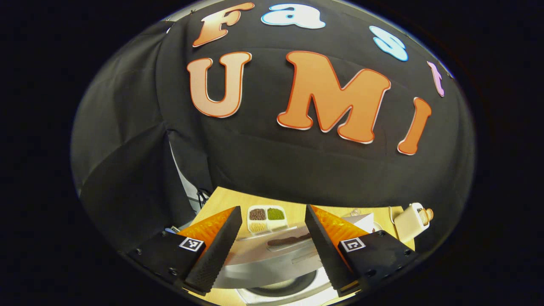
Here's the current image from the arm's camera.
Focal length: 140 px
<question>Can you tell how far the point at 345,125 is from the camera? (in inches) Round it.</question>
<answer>16 inches</answer>
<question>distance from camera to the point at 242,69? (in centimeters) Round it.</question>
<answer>36 centimeters</answer>
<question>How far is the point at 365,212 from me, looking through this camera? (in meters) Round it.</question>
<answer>0.53 meters</answer>
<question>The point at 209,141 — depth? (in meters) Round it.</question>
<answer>0.60 meters</answer>
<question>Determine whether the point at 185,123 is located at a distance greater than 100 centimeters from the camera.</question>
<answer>nope</answer>
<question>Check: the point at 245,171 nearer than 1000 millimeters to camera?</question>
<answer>yep</answer>
